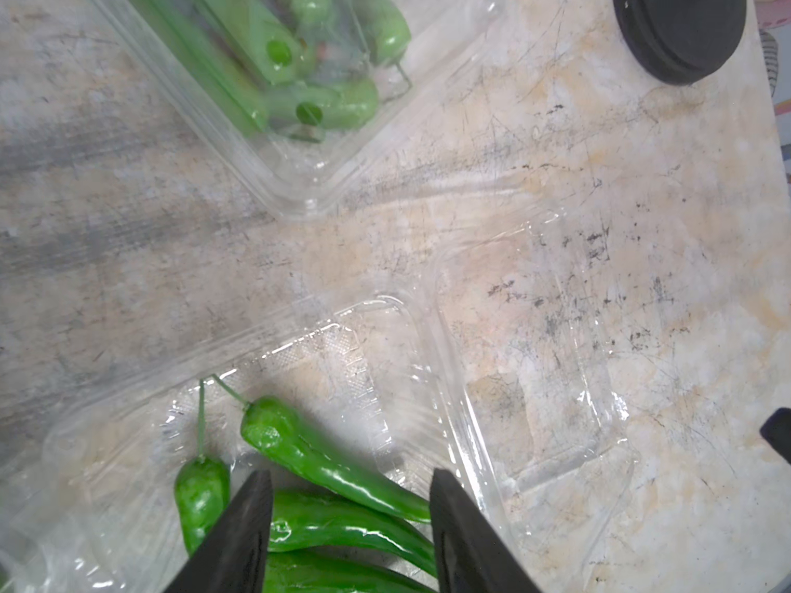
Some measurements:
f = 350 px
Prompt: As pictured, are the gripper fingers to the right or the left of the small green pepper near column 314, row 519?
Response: Right.

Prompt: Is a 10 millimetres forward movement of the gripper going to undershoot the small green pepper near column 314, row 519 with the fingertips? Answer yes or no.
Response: Yes.

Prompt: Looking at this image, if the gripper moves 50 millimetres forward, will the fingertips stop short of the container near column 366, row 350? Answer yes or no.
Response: Yes.

